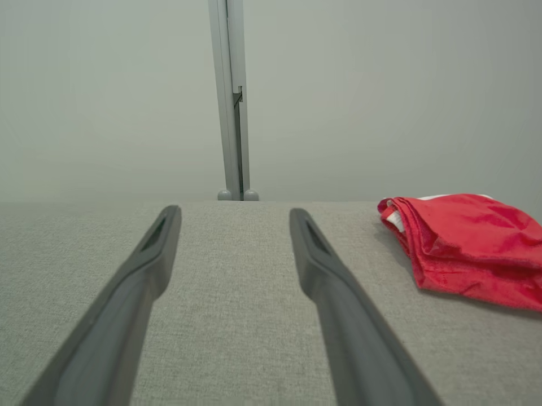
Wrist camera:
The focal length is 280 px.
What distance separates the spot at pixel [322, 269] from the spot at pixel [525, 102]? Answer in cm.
74.3

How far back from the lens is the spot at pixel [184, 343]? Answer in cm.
20.6

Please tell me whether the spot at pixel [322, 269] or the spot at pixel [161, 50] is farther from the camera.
spot at pixel [161, 50]

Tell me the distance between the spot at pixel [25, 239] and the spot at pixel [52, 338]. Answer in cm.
19.8

